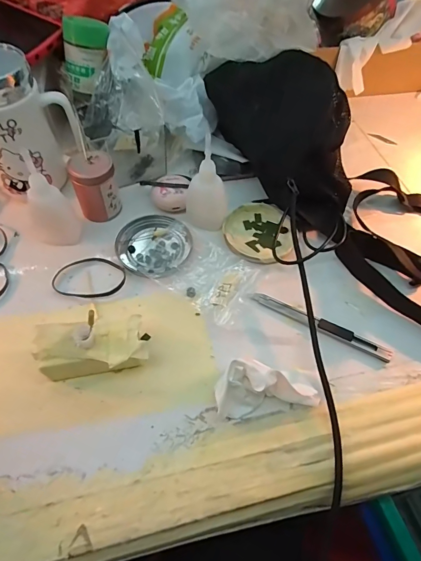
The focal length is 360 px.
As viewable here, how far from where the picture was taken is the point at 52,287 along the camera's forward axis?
1.172 feet

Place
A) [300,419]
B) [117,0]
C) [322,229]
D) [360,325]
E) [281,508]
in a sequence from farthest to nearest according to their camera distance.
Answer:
1. [117,0]
2. [322,229]
3. [360,325]
4. [300,419]
5. [281,508]

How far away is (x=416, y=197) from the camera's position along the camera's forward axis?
435mm

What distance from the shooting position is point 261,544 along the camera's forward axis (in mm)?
396

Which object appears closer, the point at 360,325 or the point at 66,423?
the point at 66,423

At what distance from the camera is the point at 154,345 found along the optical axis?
32.8 centimetres

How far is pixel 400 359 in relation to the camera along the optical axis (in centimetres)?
32.9

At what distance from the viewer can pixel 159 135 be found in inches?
16.09

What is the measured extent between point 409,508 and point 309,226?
0.380m

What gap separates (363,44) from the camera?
19.51 inches

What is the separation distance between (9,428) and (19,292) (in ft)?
0.417

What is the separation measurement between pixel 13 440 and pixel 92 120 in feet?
1.098

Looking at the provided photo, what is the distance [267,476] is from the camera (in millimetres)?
271

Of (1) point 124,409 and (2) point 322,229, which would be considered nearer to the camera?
(1) point 124,409

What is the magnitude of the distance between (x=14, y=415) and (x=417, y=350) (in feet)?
1.157

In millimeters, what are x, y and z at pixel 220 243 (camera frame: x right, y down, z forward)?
(11, -39, 388)

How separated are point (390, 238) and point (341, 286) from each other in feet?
0.331

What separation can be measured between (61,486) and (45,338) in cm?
10.9

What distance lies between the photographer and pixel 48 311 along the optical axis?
0.343m

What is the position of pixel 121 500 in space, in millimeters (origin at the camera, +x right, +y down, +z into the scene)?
(-64, 158, 262)

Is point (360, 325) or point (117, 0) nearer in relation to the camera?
point (360, 325)

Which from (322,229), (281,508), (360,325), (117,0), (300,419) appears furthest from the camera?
(117,0)

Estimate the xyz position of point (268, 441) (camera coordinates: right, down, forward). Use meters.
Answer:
(0.045, 0.126, 0.285)
